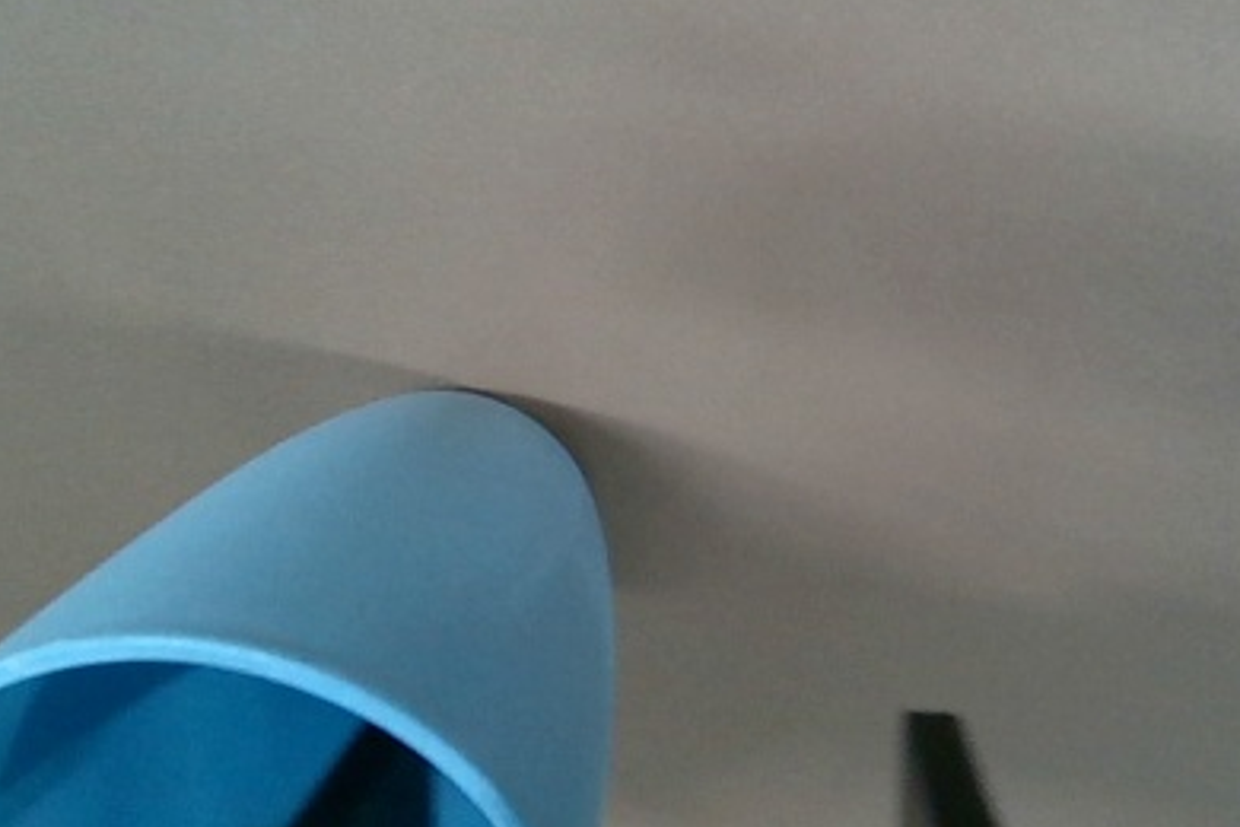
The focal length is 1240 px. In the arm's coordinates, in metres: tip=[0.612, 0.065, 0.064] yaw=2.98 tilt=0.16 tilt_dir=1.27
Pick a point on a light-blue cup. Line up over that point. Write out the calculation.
Light-blue cup: at (399, 574)
Spot straight below the gripper: (700, 552)
Gap right in the picture ≈ -0.029 m
Gap up in the picture ≈ 0.037 m
Picture right, in the arm's axes = (cos(yaw), sin(yaw)) = (cos(2.98), sin(2.98)) = (-0.987, 0.161)
Picture up, in the arm's axes = (-sin(yaw), cos(yaw)) = (-0.161, -0.987)
Move = gap right × picture right + gap up × picture up = -0.029 × (-0.987, 0.161) + 0.037 × (-0.161, -0.987) = (0.023, -0.041) m
Target = tip + move = (0.612, 0.065) + (0.023, -0.041) = (0.635, 0.024) m
Distance to move = √(0.023² + (-0.041)²) = 0.047 m
Already lined up (within 0.02 m)? 0.047 ≥ 0.02, so no
